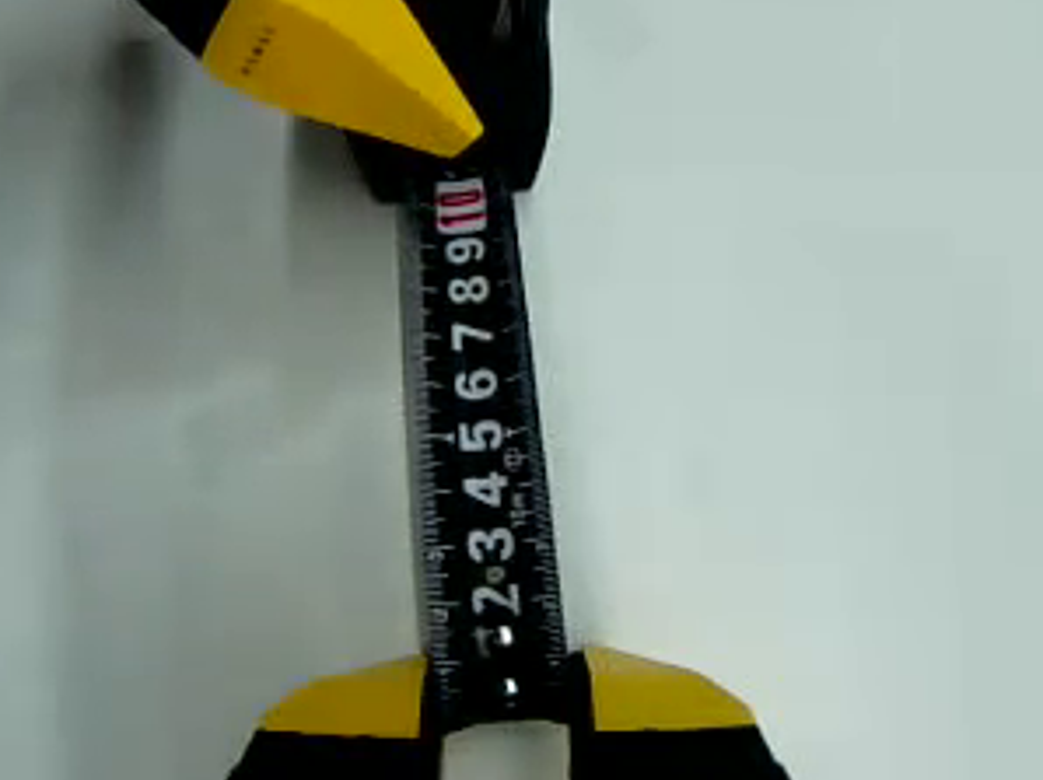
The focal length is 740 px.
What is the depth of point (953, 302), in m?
0.15
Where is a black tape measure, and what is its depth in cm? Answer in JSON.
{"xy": [491, 606], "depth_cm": 11.3}
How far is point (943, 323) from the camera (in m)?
0.15
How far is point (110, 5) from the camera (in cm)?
21.2
